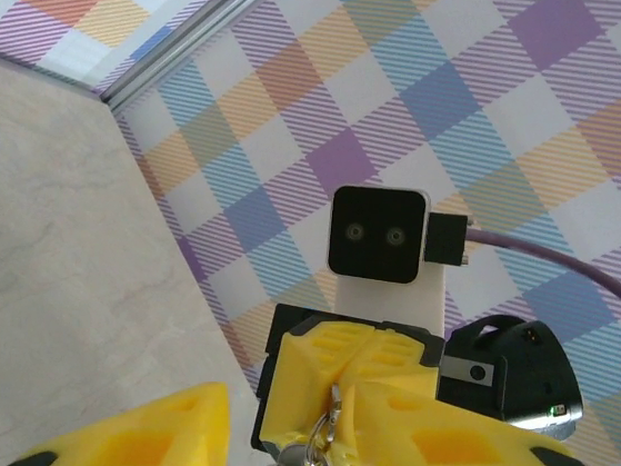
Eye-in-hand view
Report the depth value at the point at column 190, row 147.
Answer: 31.1 inches
Measure the straight-line distance from the point at column 396, row 207 to the point at column 361, row 174.
Answer: 20.9 inches
Ranking the point at column 130, row 229 and the point at column 169, row 109 by distance from the camera, which comes out farther?
Answer: The point at column 169, row 109
What depth would a depth sensor at the camera report for the point at column 147, row 141?
Answer: 32.0 inches
which of the point at column 396, row 207 and the point at column 361, row 174 does the camera see from farther away
Answer: The point at column 361, row 174
Looking at this photo, what's the depth of the point at column 287, row 314?
Answer: 7.8 inches
Next, the distance between the point at column 287, row 314 and the point at column 130, row 229.
Answer: 20.0 inches
